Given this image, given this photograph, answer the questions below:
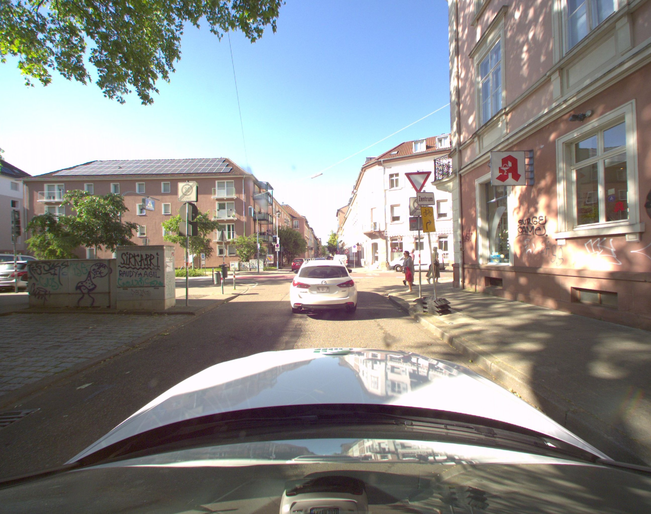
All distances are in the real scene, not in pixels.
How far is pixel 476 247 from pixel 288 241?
3437cm

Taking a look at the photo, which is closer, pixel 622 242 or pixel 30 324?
pixel 622 242

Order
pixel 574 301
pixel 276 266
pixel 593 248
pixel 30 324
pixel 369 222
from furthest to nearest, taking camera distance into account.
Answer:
pixel 276 266 → pixel 369 222 → pixel 30 324 → pixel 574 301 → pixel 593 248

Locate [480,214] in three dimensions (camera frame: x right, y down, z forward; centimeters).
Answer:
(491, -133, 795)

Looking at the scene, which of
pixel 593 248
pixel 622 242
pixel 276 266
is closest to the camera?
pixel 622 242

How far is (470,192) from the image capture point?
8379mm

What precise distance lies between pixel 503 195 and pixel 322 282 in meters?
5.87

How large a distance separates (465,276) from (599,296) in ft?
13.5

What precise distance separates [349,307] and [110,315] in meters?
6.55

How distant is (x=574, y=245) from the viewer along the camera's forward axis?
4.93 metres

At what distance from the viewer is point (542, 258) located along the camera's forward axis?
5670 millimetres

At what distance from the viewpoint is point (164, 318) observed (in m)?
6.40

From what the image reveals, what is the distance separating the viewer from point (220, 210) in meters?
32.0

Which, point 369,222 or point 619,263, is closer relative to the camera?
point 619,263

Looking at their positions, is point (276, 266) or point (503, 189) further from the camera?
point (276, 266)

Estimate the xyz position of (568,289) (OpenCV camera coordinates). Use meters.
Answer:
(4.91, 0.69, 5.02)

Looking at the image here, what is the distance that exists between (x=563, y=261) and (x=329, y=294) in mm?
5092

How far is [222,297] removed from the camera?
360 inches

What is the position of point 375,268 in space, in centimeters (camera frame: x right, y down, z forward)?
(515, 147, 2768)

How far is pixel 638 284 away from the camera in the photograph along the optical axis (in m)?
3.85

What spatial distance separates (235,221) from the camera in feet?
104

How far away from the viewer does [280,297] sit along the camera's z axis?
934 centimetres

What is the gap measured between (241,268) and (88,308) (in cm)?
2109
